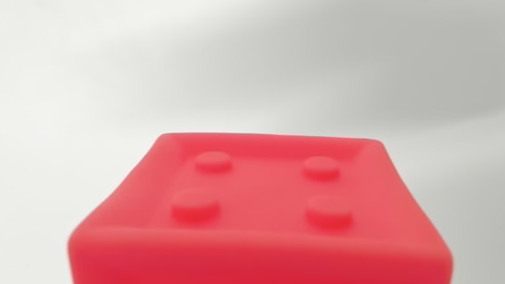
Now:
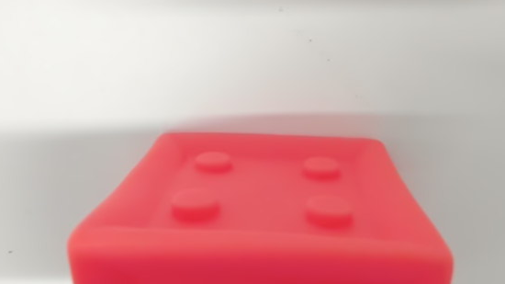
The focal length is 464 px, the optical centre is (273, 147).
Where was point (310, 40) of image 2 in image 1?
[45, 6]
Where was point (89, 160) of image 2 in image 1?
out of view
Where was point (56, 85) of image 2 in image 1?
out of view
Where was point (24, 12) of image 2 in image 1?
out of view
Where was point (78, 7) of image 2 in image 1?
out of view
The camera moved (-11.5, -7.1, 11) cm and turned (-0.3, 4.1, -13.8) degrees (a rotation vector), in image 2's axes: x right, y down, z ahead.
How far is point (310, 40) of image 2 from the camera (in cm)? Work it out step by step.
Match in image 1: (45, 6)
Lens distortion: small
Without the rotation = (45, 6) rotated by (0.3, -4.1, 13.8) degrees = (45, -58)
Disparity in x = 45 - 310 = -265 px
Pixels from centre = 45 - 273 = -228 px
Depth = (focal length * move right - pixels from centre * move ahead) / disparity = (464 * (-11.5) - (-228) * 11) / (-265) = (-5336 - (-2508)) / (-265) = -2828 / (-265) = 10.7 cm
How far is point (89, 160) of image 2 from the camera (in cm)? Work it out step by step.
Match in image 1: out of view, so can't triangulate
Depth by eye ~ 11.7 cm
